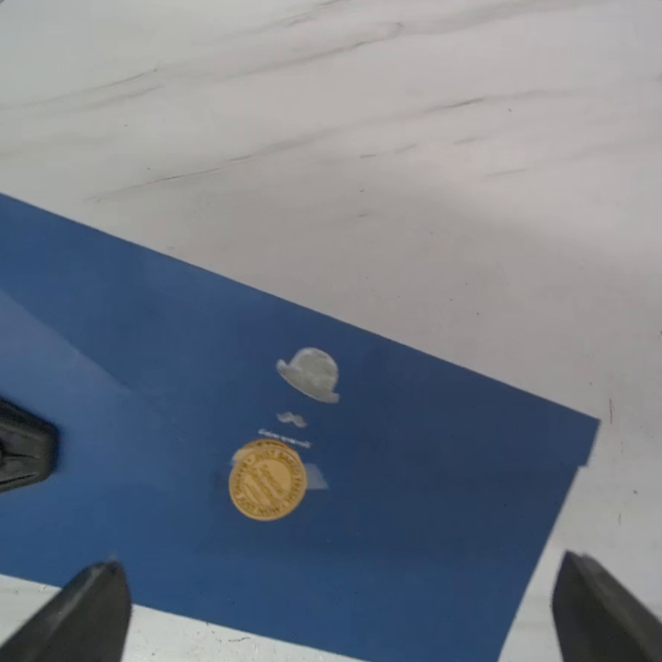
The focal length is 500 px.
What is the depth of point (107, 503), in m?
0.153
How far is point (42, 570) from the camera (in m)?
0.158
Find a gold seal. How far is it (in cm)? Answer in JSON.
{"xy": [264, 482], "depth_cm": 15.3}
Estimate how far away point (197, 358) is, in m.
0.146
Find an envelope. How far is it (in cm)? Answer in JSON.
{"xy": [170, 367], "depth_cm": 14.6}
